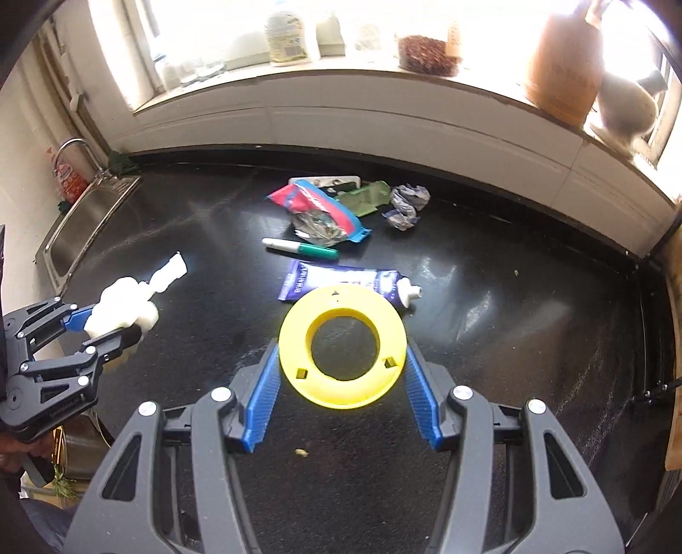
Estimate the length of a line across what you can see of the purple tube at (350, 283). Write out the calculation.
Real size ≈ 15.3 cm
Endpoints: (284, 279), (420, 288)
Apparent size = √((420 − 284)² + (288 − 279)²) = 136 px
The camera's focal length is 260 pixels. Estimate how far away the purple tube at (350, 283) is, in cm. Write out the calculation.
Distance from the camera = focal length × real size ÷ apparent size = 260 × 15.3 ÷ 136 = 29.2 cm
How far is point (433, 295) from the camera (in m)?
0.28
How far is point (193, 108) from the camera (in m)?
0.36
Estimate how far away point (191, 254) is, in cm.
34.3
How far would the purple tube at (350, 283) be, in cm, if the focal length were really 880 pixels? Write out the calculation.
Distance from the camera = focal length × real size ÷ apparent size = 880 × 15.3 ÷ 136 = 99.0 cm
